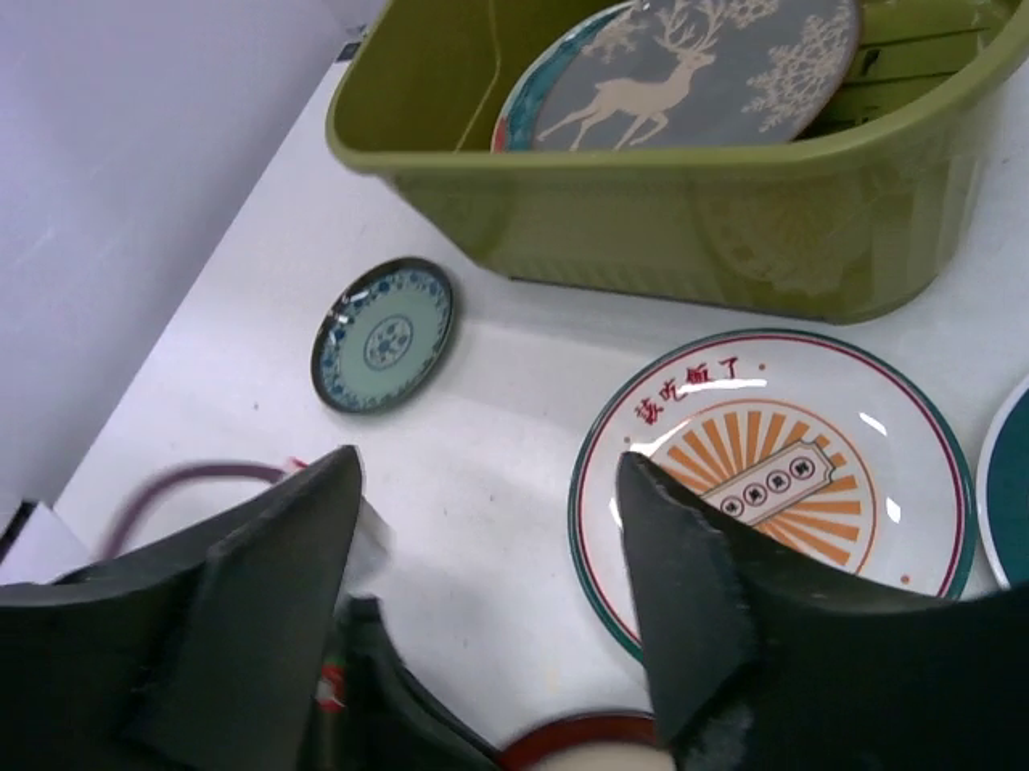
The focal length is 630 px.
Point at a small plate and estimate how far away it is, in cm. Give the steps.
Pixel: (383, 336)
Endpoints: (325, 402), (442, 269)
Span in the image = sqrt((442 - 325)**2 + (402 - 269)**2) = 177 px
Physical span ~ 15.0 cm
Distance from the camera = focal length * physical span / span in the image = 630 * 15.0 / 177 = 53.4 cm
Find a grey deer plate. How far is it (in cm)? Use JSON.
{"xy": [651, 73], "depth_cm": 43.1}
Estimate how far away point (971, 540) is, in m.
0.27
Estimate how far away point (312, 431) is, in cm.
54.8
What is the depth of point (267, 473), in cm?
55.5
